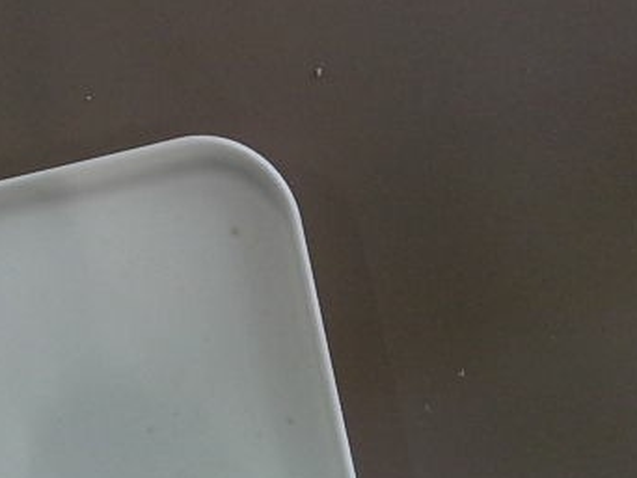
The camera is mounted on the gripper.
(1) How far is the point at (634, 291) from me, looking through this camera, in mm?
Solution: 282 mm
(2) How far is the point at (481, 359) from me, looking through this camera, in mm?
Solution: 292 mm
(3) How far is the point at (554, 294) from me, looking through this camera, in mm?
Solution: 286 mm
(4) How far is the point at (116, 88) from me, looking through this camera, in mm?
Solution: 300 mm
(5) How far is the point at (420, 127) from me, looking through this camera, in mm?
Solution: 286 mm
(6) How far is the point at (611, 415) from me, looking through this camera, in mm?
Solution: 288 mm
